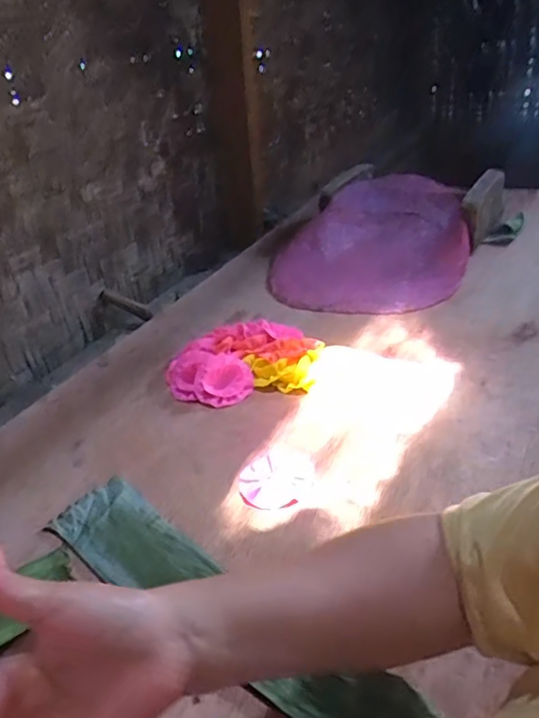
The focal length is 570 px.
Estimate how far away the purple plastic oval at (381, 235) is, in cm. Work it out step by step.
Edges: (277, 253), (470, 253)
True span ~ 35.3 cm
Apparent span = 470 - 277 = 193 px
Distance = focal length * true span / apparent span = 570 * 35.3 / 193 = 104.3 cm
